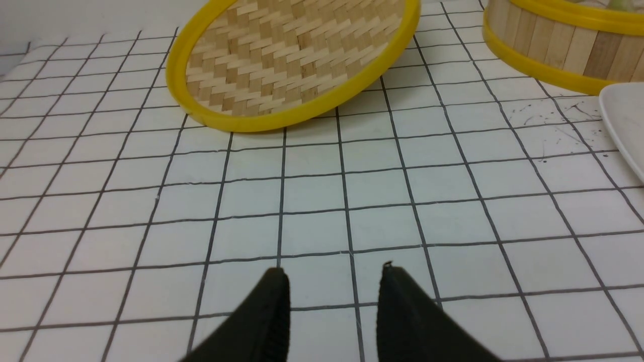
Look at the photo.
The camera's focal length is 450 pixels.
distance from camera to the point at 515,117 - 39.6 centimetres
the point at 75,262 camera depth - 31.3 centimetres
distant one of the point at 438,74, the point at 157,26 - the point at 157,26
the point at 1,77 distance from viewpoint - 51.8 centimetres
